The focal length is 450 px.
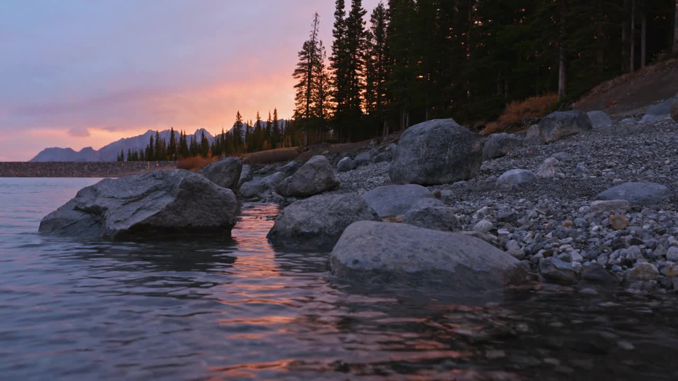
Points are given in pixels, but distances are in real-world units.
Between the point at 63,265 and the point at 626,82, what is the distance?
94.8ft

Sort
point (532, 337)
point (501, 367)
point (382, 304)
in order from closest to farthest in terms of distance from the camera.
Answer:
1. point (501, 367)
2. point (532, 337)
3. point (382, 304)

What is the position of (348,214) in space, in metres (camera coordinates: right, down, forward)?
(0.17, 0.42, 7.89)

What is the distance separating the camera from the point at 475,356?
3.04 m

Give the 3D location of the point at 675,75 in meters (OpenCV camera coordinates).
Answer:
(17.51, -5.97, 23.53)

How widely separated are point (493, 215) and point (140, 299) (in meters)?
6.21

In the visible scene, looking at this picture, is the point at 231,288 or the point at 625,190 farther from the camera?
the point at 625,190

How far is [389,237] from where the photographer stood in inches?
211

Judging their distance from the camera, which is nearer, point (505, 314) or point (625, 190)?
point (505, 314)

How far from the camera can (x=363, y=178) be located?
18016 millimetres

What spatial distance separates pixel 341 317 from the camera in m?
3.89

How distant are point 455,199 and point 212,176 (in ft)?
34.0

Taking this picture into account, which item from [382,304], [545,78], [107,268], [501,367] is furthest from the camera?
[545,78]

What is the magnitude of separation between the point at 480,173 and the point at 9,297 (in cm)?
1142

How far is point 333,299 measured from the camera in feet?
14.6

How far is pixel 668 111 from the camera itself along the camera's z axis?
1678cm

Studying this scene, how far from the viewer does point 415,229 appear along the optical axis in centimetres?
555

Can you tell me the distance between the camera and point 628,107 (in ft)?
71.1

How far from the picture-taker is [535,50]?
95.0ft

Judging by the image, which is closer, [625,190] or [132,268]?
[132,268]

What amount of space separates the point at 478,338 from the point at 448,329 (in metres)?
0.27

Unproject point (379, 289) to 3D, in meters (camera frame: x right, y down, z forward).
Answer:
(0.43, 1.04, 4.76)

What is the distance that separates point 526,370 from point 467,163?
32.6 ft
